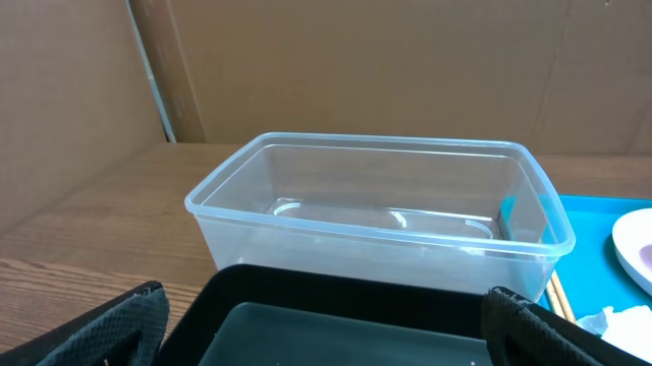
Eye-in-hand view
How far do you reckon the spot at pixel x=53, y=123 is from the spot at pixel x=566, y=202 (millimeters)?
Around 741 mm.

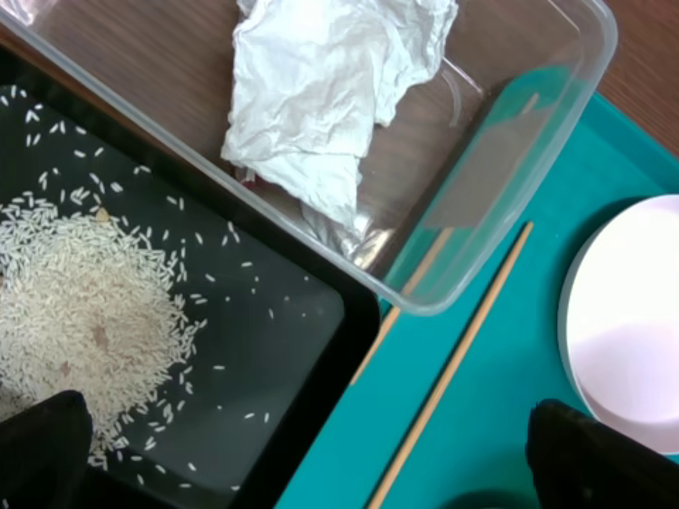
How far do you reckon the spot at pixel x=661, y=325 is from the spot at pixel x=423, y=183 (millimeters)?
Around 216 mm.

